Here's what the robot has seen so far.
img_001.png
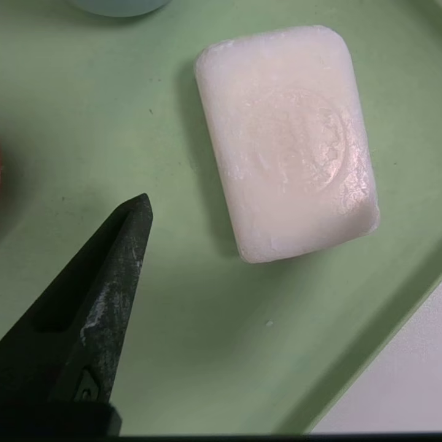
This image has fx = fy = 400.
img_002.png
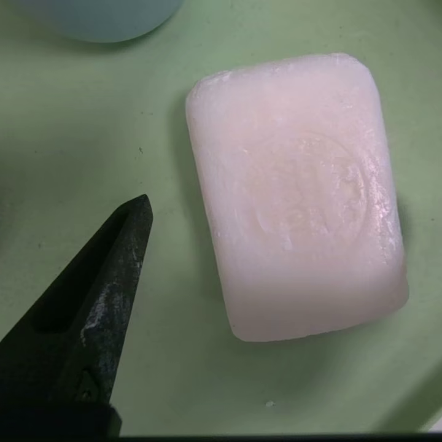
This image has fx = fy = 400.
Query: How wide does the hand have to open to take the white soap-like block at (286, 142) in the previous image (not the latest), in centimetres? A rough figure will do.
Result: My estimate is 6cm.
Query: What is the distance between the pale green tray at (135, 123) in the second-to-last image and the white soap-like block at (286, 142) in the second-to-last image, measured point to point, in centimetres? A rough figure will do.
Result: I get 7cm.
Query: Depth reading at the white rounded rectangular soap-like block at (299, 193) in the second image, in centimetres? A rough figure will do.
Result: It's roughly 12cm from the lens.
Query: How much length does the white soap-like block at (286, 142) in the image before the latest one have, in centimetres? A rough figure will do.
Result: It measures roughly 8cm.
